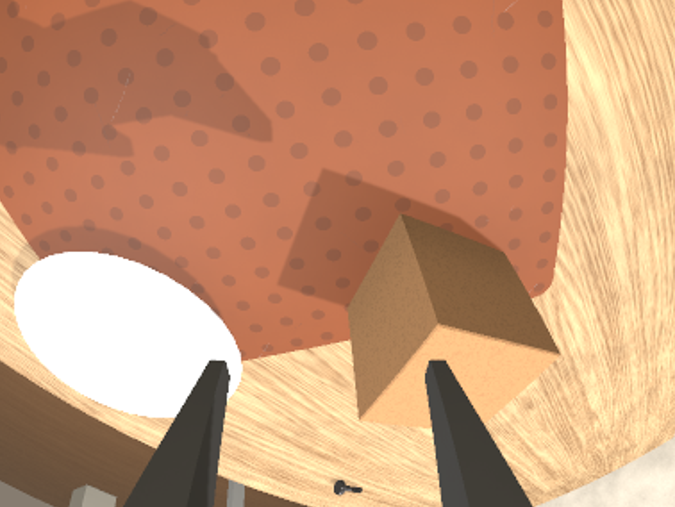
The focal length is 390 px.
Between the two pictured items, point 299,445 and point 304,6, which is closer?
point 304,6

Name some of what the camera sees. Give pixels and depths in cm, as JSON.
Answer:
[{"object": "plate", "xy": [120, 331], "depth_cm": 23.9}, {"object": "box", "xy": [441, 318], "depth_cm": 14.2}]

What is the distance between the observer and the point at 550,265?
0.755ft

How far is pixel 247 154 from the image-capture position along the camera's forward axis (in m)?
0.179

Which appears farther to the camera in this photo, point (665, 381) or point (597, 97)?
point (665, 381)

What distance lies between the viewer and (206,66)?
15.2 centimetres

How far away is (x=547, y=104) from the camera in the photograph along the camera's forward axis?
16.8 centimetres

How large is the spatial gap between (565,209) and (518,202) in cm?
3.5

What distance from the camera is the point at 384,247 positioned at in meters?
0.210

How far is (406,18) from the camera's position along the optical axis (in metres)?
0.145

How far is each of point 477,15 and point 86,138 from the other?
192mm

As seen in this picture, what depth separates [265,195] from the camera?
0.632ft

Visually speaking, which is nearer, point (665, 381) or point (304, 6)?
point (304, 6)

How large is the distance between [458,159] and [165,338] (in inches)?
8.44

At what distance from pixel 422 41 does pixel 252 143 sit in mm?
90

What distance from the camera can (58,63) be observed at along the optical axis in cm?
13.8

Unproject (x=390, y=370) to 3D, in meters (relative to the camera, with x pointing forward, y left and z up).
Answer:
(0.163, -0.023, -0.051)

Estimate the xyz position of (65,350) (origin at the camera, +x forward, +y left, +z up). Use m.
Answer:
(0.241, 0.208, -0.070)
